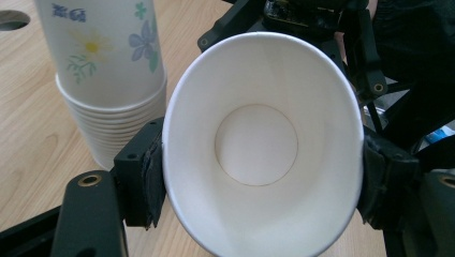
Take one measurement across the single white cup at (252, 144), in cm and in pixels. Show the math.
Actual span ≈ 6.9 cm
Edge pixels: (163, 144), (362, 144)
Span in the image = 362 - 163 = 199 px
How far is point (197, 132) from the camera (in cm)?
10.4
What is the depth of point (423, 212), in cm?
6.1
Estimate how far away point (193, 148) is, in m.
0.102
